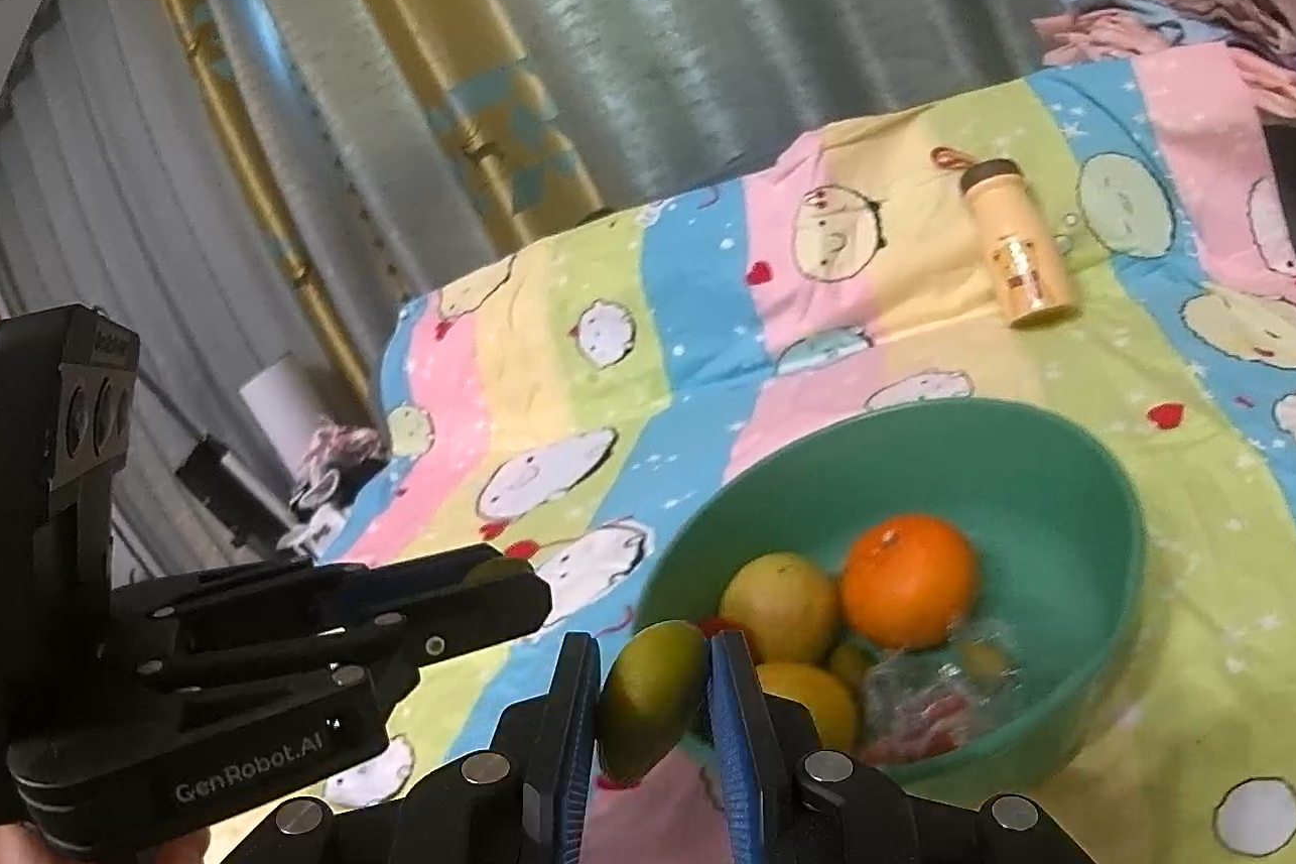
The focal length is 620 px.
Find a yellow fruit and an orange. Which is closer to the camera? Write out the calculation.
Yellow fruit: pixel (782, 598), depth ≈ 26.7 cm
Orange: pixel (910, 580), depth ≈ 24.0 cm
Comparison: 24.0 < 26.7
Answer: orange
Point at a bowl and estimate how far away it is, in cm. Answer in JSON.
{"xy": [1045, 502], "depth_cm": 23.8}
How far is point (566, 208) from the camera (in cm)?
105.1
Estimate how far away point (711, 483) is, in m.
0.468
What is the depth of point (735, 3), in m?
0.773
